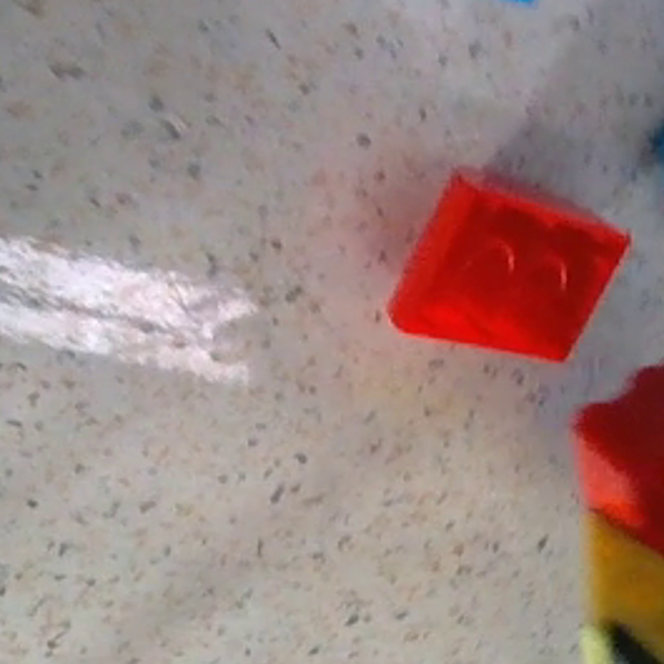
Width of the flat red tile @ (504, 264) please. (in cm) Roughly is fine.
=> ~3 cm
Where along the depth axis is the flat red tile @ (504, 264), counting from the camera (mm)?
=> ~194 mm
